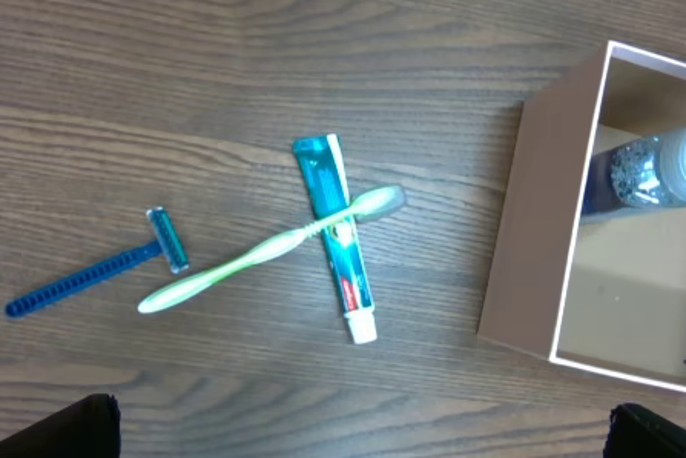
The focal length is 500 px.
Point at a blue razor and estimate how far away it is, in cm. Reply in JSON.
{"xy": [166, 245], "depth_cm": 32.0}
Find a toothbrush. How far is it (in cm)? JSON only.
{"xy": [381, 202], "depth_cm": 33.9}
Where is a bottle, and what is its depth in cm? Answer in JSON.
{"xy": [683, 166], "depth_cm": 25.4}
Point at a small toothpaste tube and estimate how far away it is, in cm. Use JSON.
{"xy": [315, 149], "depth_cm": 34.9}
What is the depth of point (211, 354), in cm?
33.5
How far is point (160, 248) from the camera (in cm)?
32.8
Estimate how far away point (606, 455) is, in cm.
9.6
